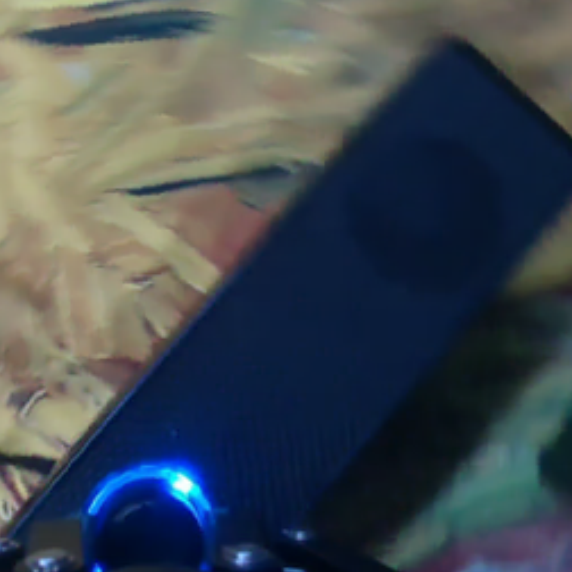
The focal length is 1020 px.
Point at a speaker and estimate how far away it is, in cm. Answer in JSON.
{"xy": [330, 323], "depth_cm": 27.4}
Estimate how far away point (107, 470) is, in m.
0.27
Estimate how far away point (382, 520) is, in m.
0.32
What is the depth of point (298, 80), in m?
0.34
